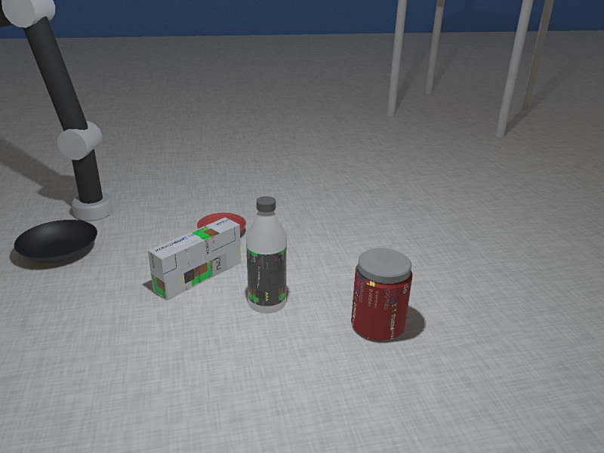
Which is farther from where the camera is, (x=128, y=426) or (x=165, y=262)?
(x=165, y=262)

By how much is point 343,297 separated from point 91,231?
52.3cm

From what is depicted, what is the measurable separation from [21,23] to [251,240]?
0.596 m

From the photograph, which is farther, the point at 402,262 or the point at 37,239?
the point at 37,239

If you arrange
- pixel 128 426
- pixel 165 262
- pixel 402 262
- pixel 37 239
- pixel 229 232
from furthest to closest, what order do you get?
pixel 37 239 → pixel 229 232 → pixel 165 262 → pixel 402 262 → pixel 128 426

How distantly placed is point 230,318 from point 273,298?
77 millimetres

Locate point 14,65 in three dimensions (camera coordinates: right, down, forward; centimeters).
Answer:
(-132.8, -74.5, 243.9)

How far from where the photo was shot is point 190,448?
63.9cm

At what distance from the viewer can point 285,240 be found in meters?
0.827

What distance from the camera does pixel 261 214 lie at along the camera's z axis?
2.647ft

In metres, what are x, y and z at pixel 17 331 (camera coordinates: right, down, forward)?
(-0.441, 0.163, 0.818)

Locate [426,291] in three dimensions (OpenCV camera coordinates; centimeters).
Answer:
(22.1, 11.6, 93.5)

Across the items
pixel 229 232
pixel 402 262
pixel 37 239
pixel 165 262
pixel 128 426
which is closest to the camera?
pixel 128 426

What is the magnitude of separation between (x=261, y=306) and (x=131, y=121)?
3.658ft

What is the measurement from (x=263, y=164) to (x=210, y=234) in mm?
549

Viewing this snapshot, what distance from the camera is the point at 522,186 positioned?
134.8 centimetres

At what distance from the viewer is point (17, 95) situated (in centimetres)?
199.3

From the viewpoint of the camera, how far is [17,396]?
2.310 feet

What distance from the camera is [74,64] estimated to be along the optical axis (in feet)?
8.138

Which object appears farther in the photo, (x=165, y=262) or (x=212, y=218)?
(x=212, y=218)

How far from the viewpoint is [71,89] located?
1.036 metres

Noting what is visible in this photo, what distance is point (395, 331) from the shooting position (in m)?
0.810

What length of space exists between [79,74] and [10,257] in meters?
1.551
